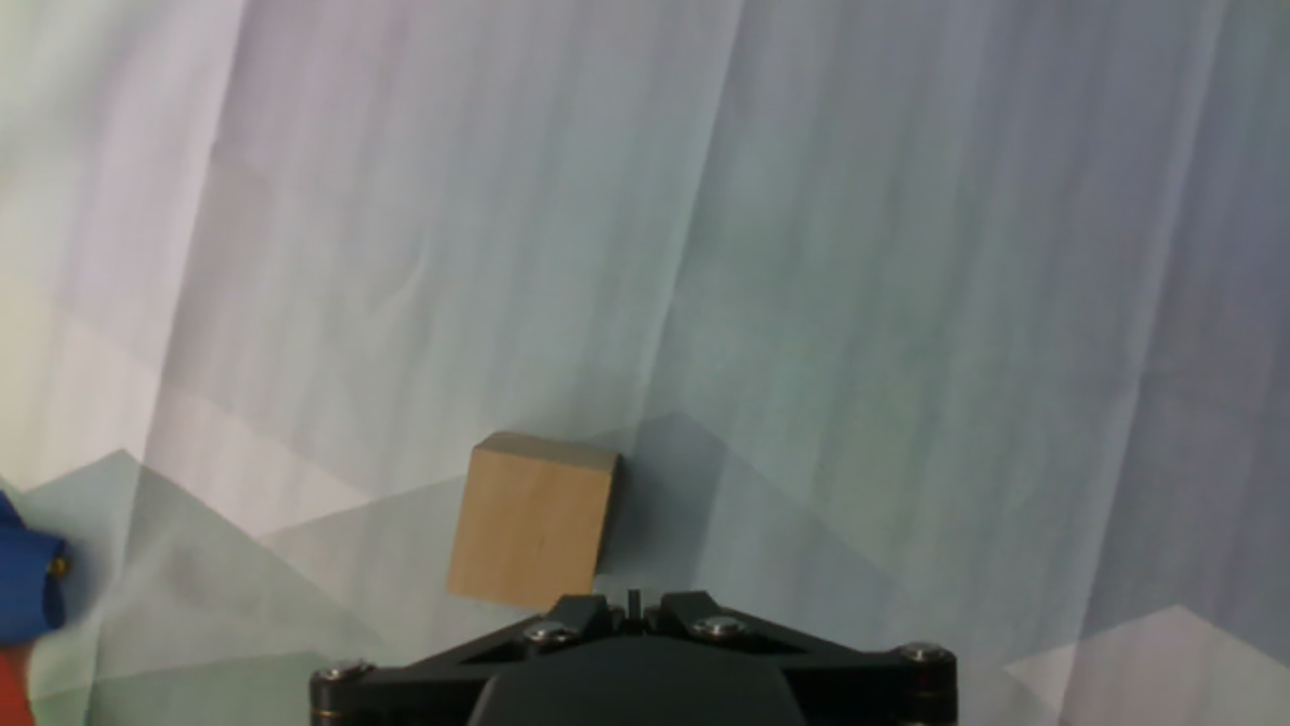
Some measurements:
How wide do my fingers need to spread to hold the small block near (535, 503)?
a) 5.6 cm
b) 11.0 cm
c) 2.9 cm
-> a
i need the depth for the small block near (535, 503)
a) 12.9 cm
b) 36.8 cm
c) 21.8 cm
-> b
